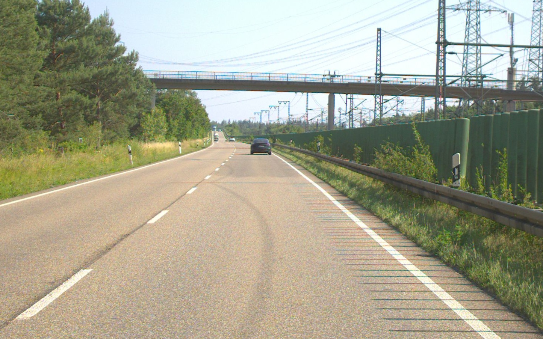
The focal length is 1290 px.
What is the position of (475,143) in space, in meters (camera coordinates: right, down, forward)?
(3.69, -0.46, 23.22)

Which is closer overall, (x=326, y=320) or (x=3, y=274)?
(x=326, y=320)

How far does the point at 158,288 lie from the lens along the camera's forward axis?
13039mm

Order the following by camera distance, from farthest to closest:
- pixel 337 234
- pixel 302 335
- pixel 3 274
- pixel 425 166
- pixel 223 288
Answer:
1. pixel 425 166
2. pixel 337 234
3. pixel 3 274
4. pixel 223 288
5. pixel 302 335

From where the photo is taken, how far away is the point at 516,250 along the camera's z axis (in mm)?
16084

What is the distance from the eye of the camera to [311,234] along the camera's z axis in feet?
66.1

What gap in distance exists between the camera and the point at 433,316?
11.2m

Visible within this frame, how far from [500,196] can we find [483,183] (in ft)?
4.49

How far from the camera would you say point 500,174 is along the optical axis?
19929 millimetres

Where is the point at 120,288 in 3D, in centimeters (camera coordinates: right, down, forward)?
(-151, 119, 1291)

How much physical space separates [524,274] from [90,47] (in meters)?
67.9

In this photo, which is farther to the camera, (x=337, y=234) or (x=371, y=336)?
(x=337, y=234)

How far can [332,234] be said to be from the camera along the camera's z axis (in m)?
20.7

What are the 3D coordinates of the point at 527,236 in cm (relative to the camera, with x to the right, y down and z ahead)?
(344, 90, 1729)

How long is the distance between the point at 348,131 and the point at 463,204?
37104 millimetres

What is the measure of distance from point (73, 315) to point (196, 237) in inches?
344

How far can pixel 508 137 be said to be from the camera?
19299mm

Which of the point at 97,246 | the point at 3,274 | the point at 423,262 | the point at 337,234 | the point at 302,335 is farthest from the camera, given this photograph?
the point at 337,234

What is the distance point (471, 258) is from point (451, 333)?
5235 mm

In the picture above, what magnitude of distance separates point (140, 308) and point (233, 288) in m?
1.73

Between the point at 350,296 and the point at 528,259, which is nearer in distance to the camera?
the point at 350,296

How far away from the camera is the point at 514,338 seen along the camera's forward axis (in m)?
9.98

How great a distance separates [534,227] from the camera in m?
15.5
